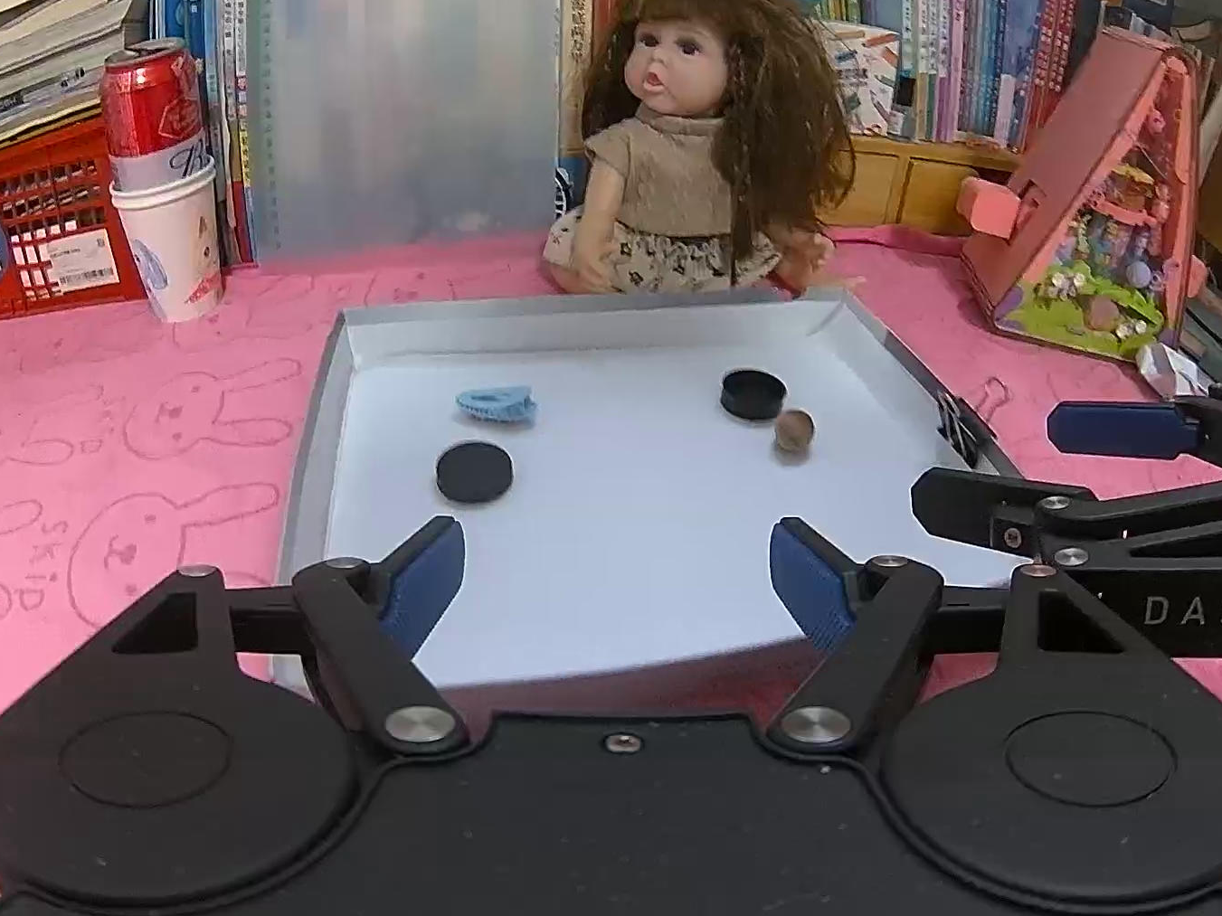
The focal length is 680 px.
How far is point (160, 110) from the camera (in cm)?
30.8
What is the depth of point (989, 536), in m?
0.146
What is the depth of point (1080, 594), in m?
0.076
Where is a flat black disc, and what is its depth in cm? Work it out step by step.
Pixel: (474, 472)
Edge pixels: (435, 473), (513, 473)
Span in the image = 513 - 435 = 78 px
Real span: about 3.4 cm
Distance from the camera = focal length * real span / span in the image = 680 * 3.4 / 78 = 29.6 cm
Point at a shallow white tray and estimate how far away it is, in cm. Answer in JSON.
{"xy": [336, 375], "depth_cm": 31.5}
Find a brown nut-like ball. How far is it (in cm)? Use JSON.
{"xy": [795, 434], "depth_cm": 31.3}
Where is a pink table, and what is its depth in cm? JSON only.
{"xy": [128, 429], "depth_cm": 29.0}
